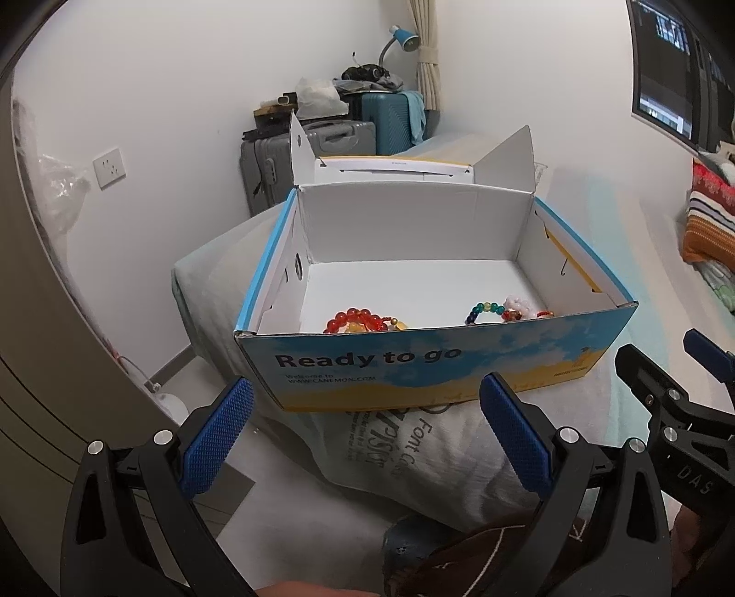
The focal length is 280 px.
| the point at column 264, row 154 z-depth | 70.8 cm |
| depth of the point at column 521, row 353 | 19.5 cm |
| depth to the point at column 396, row 249 | 39.5 cm |
